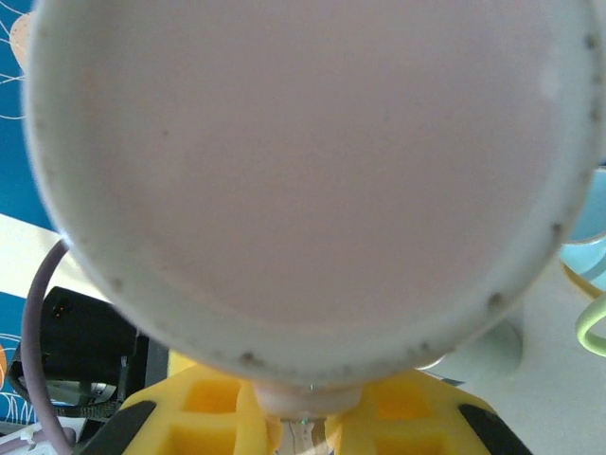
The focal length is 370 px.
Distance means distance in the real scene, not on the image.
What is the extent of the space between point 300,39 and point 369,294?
0.040 m

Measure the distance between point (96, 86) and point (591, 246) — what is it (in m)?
0.279

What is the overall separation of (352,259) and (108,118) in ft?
0.138

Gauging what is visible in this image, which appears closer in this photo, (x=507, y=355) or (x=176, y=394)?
(x=176, y=394)

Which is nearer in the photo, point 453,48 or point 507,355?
point 453,48

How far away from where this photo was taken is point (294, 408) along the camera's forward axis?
0.204 ft

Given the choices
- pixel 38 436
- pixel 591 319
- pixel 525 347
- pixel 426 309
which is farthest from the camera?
pixel 525 347

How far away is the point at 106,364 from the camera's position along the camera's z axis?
222 mm

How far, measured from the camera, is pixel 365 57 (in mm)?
56

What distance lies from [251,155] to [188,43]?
0.067 ft

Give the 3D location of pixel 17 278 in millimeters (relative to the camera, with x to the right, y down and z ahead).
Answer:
(-455, 81, 590)

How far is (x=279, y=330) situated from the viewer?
0.171 ft

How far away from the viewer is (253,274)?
0.177 feet

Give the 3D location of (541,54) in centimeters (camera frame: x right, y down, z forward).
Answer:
(3.7, -2.6, 5.6)

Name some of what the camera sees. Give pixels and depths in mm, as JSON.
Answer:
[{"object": "pink mug", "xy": [312, 181], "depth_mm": 55}]

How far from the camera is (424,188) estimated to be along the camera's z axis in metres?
0.055

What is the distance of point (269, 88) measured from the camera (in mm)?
56

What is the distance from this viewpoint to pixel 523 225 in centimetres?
5.5
